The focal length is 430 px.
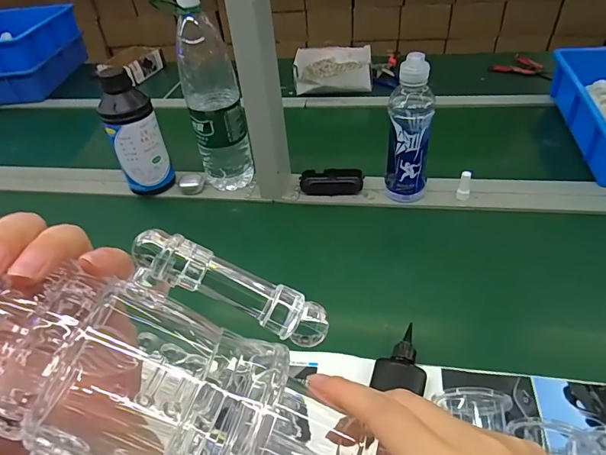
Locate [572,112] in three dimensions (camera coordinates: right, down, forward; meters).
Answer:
(0.525, -0.224, 0.830)

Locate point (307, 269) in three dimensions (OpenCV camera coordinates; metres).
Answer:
(0.009, 0.076, 0.775)

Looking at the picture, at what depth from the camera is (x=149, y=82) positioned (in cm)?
128.6

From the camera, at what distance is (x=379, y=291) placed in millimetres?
690

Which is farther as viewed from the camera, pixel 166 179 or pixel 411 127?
pixel 166 179

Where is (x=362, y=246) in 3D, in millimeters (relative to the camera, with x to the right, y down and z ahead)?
(100, 33, 720)

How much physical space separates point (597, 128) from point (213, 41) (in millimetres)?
645

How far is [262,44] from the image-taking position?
0.59m

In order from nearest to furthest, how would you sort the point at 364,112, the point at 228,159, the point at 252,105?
1. the point at 252,105
2. the point at 228,159
3. the point at 364,112

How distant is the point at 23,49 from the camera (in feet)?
3.75

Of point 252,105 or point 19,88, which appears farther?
point 19,88

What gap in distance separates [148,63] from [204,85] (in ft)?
2.33

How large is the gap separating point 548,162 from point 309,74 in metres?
0.63

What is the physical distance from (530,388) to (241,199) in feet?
1.73

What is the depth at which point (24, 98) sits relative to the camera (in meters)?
1.20

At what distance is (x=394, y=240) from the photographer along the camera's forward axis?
69.2 centimetres

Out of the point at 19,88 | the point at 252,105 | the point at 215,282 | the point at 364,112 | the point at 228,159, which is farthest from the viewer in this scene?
the point at 19,88

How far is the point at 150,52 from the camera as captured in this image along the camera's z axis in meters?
1.30

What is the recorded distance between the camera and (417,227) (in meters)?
0.68

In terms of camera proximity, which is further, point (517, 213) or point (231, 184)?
point (231, 184)

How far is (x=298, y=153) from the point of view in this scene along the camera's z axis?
1102mm

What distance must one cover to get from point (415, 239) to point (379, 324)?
0.481 ft

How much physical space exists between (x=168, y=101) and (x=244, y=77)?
650 mm
